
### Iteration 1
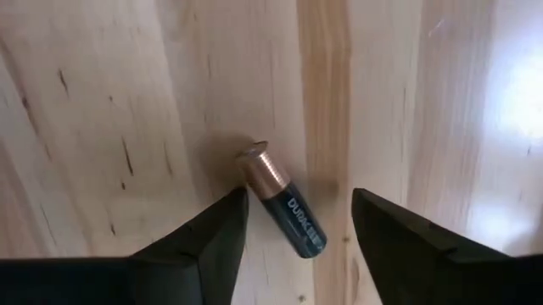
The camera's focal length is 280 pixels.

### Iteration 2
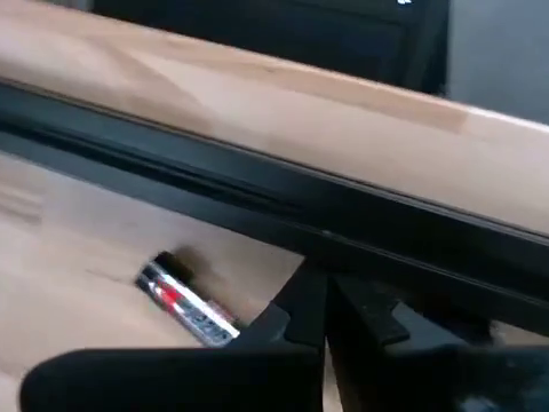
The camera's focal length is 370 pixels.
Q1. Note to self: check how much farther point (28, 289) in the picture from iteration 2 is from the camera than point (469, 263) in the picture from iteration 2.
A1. 2 inches

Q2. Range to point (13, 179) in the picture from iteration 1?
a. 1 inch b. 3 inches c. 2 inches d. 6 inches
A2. b. 3 inches

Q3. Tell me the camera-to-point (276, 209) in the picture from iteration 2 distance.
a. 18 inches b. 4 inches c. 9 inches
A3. b. 4 inches

